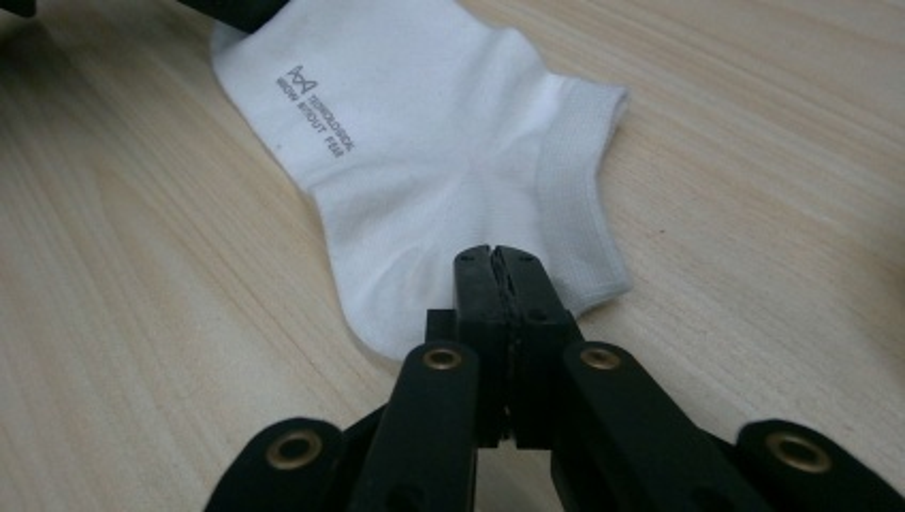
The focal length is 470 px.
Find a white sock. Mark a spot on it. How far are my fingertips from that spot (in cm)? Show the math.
Where the fingertips would meet: at (488, 282), depth ≈ 11.2 cm
White sock: at (438, 141), depth ≈ 12.5 cm
Forward = object depth − fingertip depth = 12.5 − 11.2 = 1.3 cm
Right of the fingertips ≈ -1.2 cm
Down from the fingertips ≈ -3.7 cm
Straight-line distance = √(forward² + right² + down²) = √(1.3² + (-1.2)² + (-3.7)²) = 4.1 cm
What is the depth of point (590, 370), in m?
0.07
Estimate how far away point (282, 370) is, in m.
0.12
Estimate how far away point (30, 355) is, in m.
0.13
